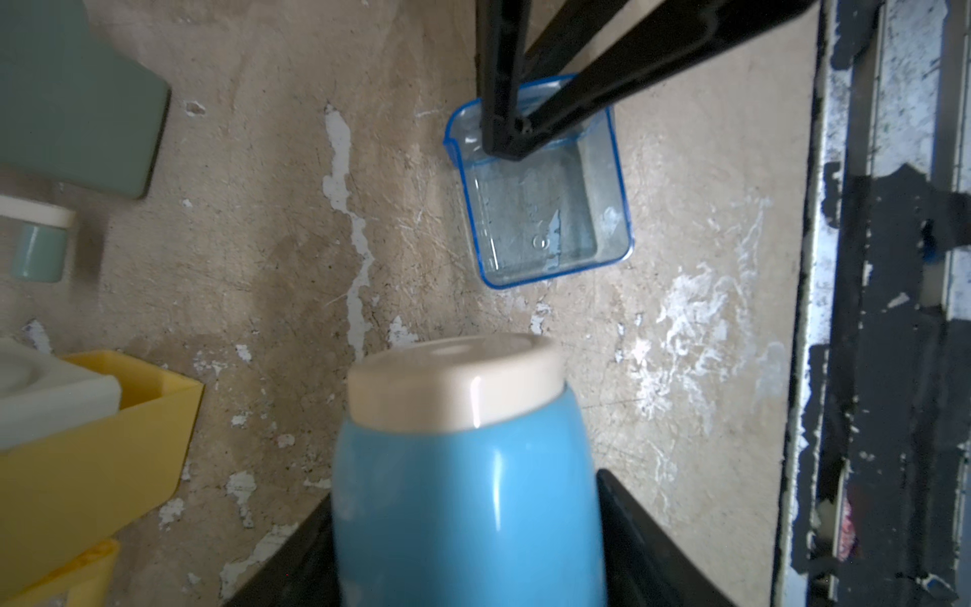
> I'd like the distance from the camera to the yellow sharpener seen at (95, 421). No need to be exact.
roughly 106 millimeters
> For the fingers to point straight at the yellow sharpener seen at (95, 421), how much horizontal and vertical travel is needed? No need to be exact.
121 millimeters left and 8 millimeters up
